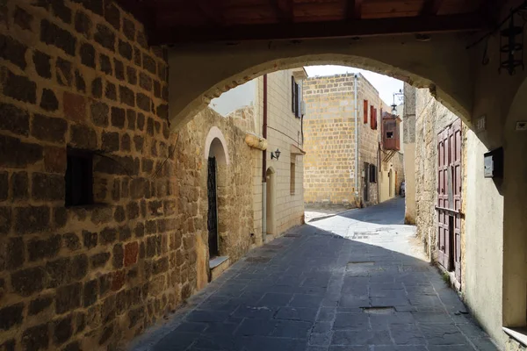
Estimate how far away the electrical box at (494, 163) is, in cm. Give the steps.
Opposite edges: (493, 150), (493, 178)
Physical size ~ 23.5 cm
Size in the image = 178 - 150 = 28 px
Focal length ~ 420 px
Distance = focal length * physical size / size in the image = 420 * 23.5 / 28 = 352.5 cm
